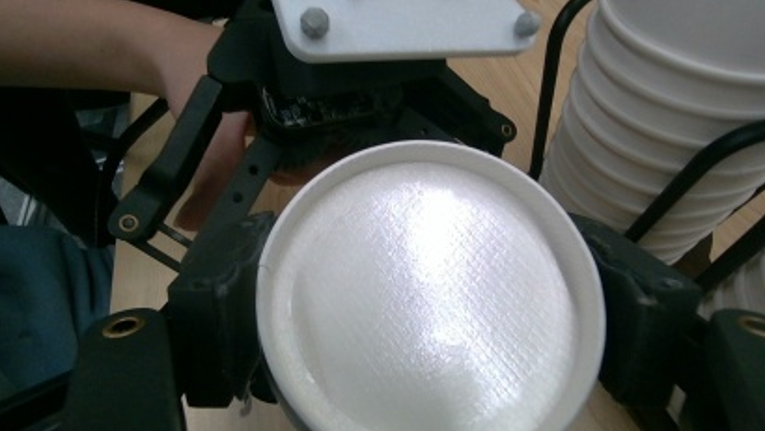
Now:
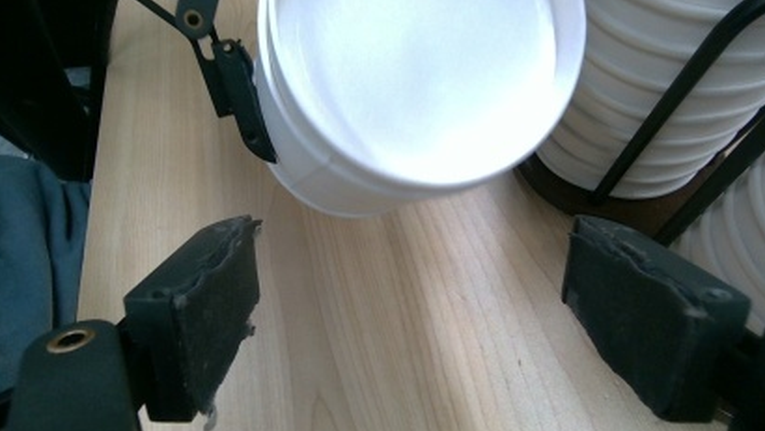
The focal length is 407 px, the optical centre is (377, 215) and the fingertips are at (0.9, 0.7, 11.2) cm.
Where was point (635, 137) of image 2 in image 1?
[645, 213]
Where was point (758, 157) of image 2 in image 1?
out of view
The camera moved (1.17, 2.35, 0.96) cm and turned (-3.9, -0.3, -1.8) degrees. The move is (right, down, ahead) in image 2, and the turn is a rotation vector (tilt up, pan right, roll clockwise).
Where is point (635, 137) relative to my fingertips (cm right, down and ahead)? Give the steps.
Same point in image 1: (645, 213)
Lens distortion: small
Corrected for the turn = (645, 213) rotated by (3.9, 0.3, 1.8) degrees = (649, 194)
Disparity in y = 194 - 137 = 57 px
Pixels from centre = 194 - 215 = -21 px
Depth = (focal length * move down - pixels from centre * move ahead) / disparity = (407 * 2.35 - (-21) * 0.96) / 57 = (956.45 - (-20.16)) / 57 = 976.61 / 57 = 17.1 cm
Right of the camera = (x - centre x) * depth / focal length = (635 - 377) * 17.1 / 407 = 10.8 cm
Down from the camera = (y - centre y) * depth / focal length = (137 - 215) * 17.1 / 407 = -3.3 cm
Offset = (right, down, depth) - fingertips = (10.8, -3.3, 17.1) - (0.9, 0.7, 11.2) = (9.9, -4.0, 5.9) cm
Is that point where the fingertips would close? no
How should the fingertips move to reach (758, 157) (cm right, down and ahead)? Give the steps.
Same point in image 1: out of view, so can't triangulate
Depth: about 12.4 cm
Right of the camera = (x - centre x) * depth / focal length = (758 - 377) * 12.4 / 407 = 11.6 cm
Down from the camera = (y - centre y) * depth / focal length = (157 - 215) * 12.4 / 407 = -1.8 cm
Offset = (right, down, depth) - fingertips = (11.6, -1.8, 12.4) - (0.9, 0.7, 11.2) = (10.7, -2.5, 1.2) cm
Is that point where the fingertips would close? no
